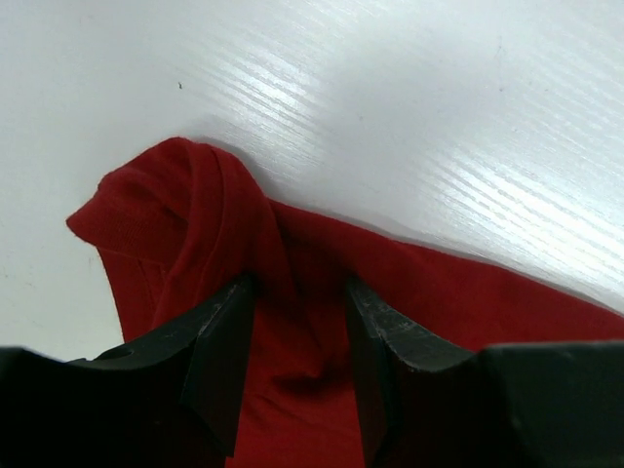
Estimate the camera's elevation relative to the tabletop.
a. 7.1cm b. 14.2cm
b. 14.2cm
